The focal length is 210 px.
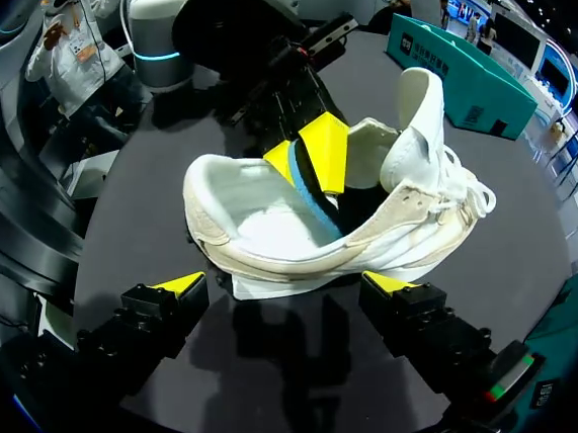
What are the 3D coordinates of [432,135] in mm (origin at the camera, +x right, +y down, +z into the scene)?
(63, -34, 73)

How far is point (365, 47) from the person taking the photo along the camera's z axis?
471 millimetres

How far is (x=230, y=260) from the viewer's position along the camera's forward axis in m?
0.119

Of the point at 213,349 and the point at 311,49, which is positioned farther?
the point at 213,349

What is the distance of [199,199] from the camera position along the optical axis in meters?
0.095

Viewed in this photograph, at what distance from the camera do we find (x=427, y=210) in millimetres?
110

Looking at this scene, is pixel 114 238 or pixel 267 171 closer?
pixel 267 171

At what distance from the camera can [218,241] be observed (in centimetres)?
10.8

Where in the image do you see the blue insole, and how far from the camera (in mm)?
(312, 209), 111 mm

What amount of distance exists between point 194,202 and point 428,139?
4.38 inches

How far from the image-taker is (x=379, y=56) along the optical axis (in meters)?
0.436

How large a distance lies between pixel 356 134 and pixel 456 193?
8.2 centimetres

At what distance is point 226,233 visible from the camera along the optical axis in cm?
10.4

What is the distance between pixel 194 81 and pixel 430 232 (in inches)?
19.43

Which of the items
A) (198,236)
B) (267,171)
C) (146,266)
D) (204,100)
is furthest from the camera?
(204,100)

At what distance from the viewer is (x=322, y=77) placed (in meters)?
0.352

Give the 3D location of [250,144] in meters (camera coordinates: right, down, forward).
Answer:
(-0.050, -0.094, 0.265)

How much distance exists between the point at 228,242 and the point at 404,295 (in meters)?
0.086
